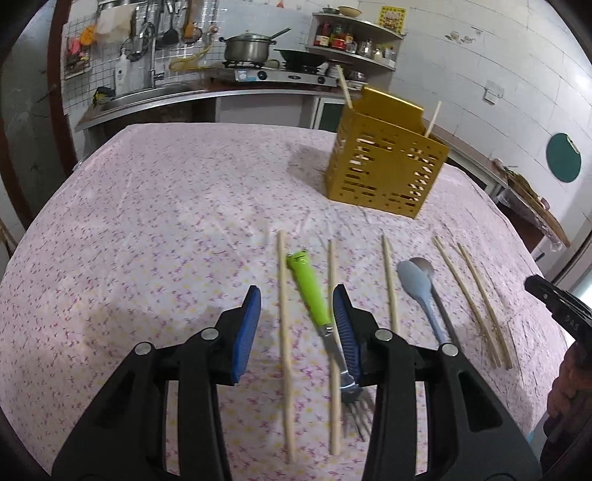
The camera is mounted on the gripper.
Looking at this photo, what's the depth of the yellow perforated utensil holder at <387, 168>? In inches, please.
approximately 11 in
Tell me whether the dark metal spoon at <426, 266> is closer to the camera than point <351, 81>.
yes
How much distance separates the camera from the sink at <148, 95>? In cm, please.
approximately 73 cm
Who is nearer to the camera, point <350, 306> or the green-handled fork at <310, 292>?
point <350, 306>
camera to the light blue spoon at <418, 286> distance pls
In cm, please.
approximately 22 cm
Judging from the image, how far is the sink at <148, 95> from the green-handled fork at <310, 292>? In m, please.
approximately 1.11 m
